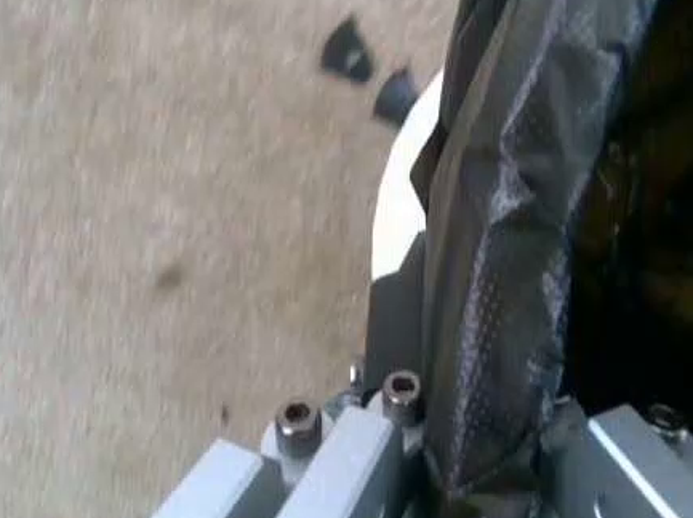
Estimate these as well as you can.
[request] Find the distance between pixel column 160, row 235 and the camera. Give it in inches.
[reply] 15.2
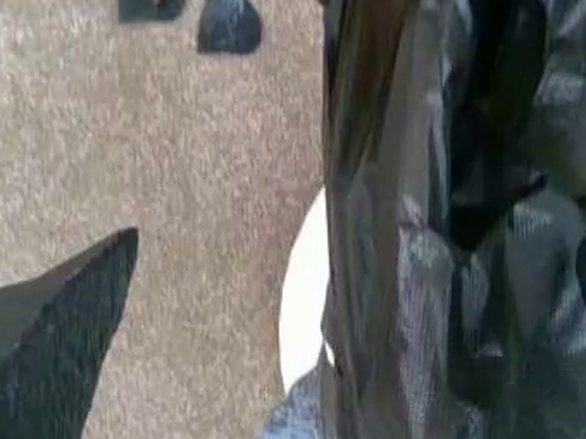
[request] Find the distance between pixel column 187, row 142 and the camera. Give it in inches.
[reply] 15.1
